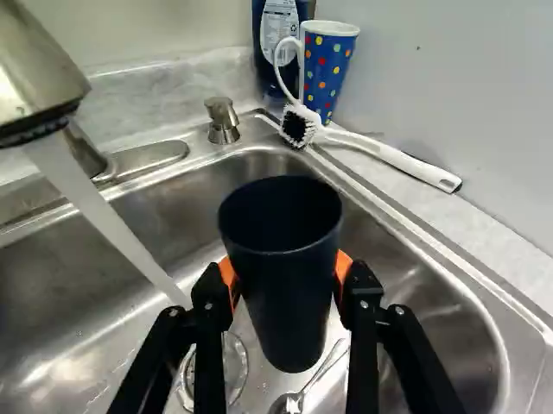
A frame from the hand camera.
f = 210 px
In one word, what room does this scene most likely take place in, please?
Kitchen

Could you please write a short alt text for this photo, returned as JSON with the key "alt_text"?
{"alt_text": "A gripper holds a dark cup over a metal sink while water runs from the faucet."}

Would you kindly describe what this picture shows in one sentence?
A black gripper with orange pads holds a dark cup above a stainless steel sink with running water, with a white-handled brush and a blue polka-dot cup near the back corner.

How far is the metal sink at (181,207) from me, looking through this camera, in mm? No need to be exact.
326

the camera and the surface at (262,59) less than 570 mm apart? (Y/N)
Y

